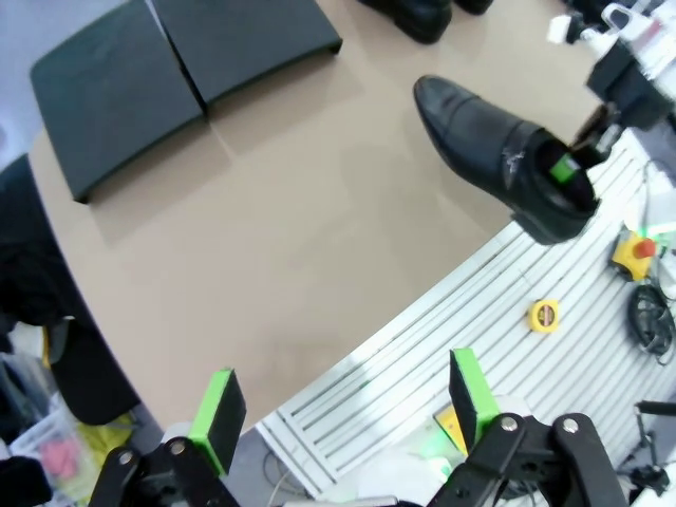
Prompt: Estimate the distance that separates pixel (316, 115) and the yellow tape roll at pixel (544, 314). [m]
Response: 0.516 m

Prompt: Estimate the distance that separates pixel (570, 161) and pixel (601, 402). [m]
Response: 0.549 m

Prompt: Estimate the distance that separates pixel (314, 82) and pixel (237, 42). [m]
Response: 0.135 m

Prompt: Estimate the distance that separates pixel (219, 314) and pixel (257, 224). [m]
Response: 0.127 m

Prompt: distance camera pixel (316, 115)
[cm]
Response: 53.0 cm

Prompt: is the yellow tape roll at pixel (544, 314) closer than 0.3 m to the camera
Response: no

